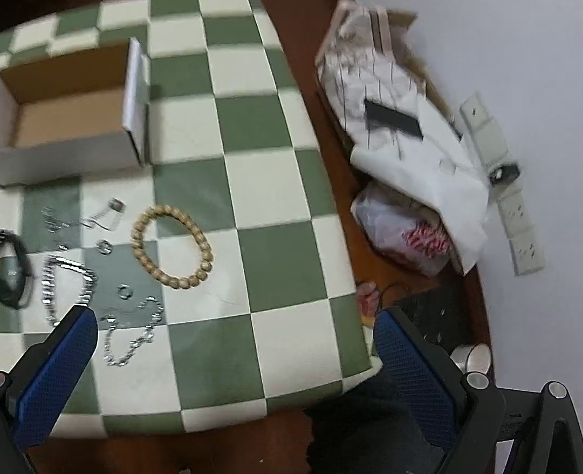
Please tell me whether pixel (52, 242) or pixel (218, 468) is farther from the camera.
Pixel (218, 468)

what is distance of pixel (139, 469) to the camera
Approx. 54.9cm

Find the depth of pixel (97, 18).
Approx. 33.8cm

